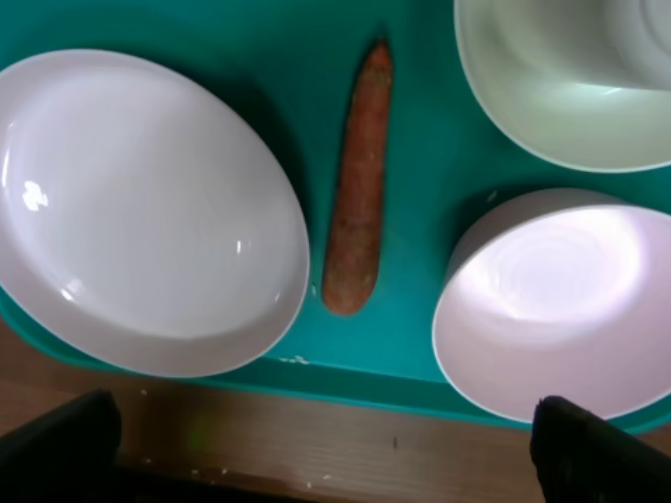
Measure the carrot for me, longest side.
12.6 cm.
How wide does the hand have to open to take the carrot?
2.0 cm.
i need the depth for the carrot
21.2 cm.
